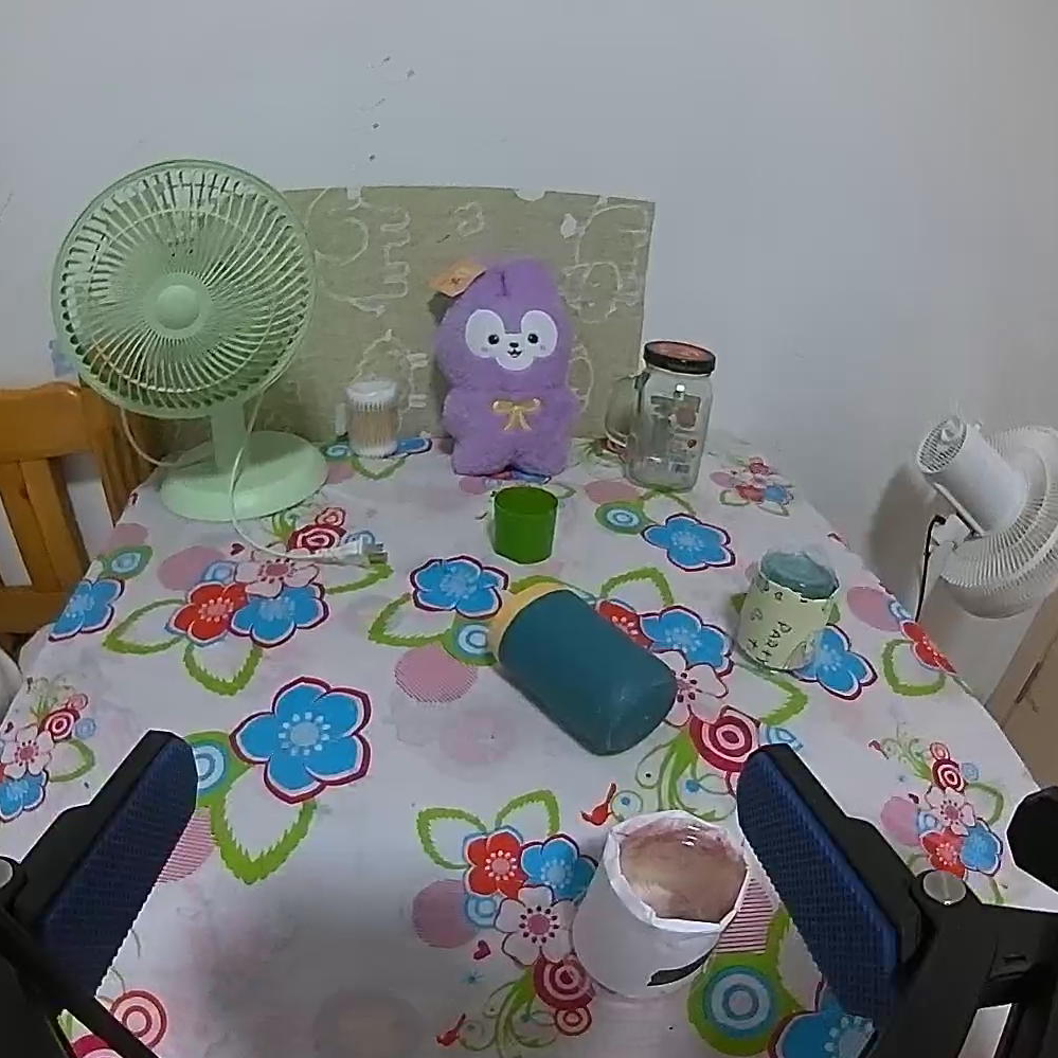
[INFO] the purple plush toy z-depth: 0.619 meters
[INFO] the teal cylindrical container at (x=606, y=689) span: 0.118 meters
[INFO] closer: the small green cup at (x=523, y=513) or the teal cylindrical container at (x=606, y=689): The teal cylindrical container
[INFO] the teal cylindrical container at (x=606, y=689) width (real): 0.066 meters
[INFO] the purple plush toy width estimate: 0.125 meters
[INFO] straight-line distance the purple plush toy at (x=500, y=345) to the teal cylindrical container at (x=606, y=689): 0.390 meters
